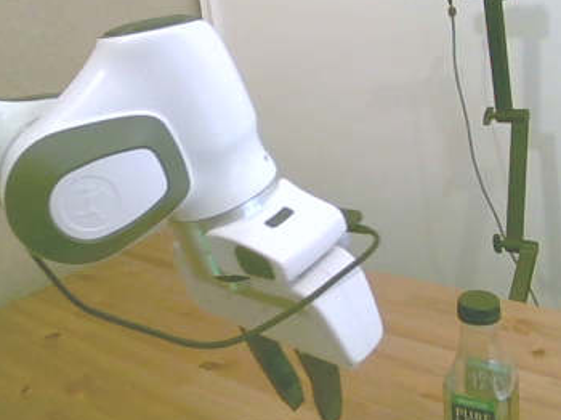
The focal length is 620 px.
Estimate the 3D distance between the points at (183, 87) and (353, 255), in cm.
15.7
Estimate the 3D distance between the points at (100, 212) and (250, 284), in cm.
14.5
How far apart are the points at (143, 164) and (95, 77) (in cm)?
6.3
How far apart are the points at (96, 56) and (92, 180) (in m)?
0.083
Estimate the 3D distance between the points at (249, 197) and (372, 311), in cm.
11.2
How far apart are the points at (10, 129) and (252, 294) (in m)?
0.212
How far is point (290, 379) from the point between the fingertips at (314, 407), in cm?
3.1
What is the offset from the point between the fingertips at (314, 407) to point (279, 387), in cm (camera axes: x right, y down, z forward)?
-3.0, -1.6, 0.5
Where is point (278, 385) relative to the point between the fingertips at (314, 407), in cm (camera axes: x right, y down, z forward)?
-3.1, -1.8, 0.4
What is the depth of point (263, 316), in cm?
46.9
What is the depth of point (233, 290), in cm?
48.6
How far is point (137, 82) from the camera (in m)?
0.380
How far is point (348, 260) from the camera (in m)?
0.413
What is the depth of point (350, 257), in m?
0.414
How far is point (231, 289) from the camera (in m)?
0.487
